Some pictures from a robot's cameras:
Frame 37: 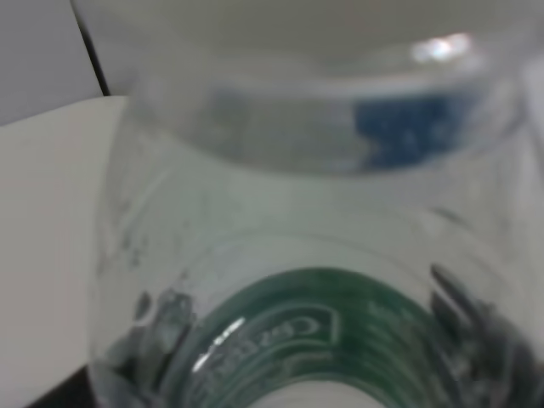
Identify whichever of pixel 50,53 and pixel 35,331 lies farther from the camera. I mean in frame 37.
pixel 50,53
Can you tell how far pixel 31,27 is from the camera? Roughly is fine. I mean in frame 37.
29 centimetres
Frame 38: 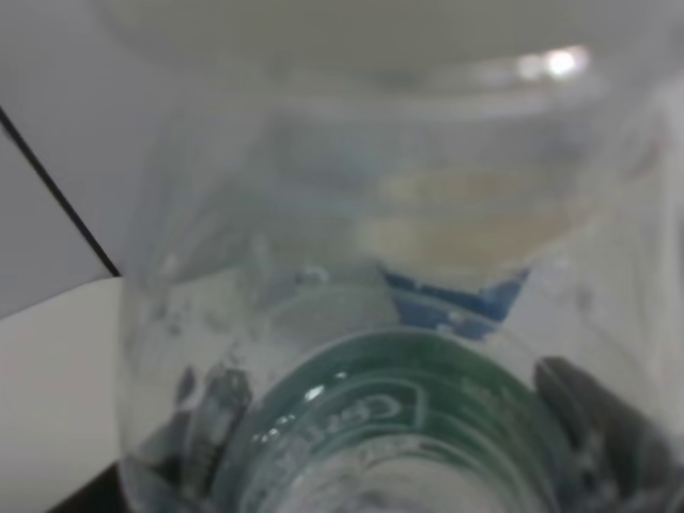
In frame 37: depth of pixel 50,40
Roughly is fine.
30 centimetres
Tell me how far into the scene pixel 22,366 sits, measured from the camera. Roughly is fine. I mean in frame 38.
29 centimetres
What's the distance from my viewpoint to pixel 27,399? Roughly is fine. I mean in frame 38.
28 centimetres
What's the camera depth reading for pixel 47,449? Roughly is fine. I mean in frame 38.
27 centimetres
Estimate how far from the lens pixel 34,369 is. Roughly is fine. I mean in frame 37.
17 centimetres
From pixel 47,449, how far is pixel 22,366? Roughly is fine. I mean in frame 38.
5 centimetres
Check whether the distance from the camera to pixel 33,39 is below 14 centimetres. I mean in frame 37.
no
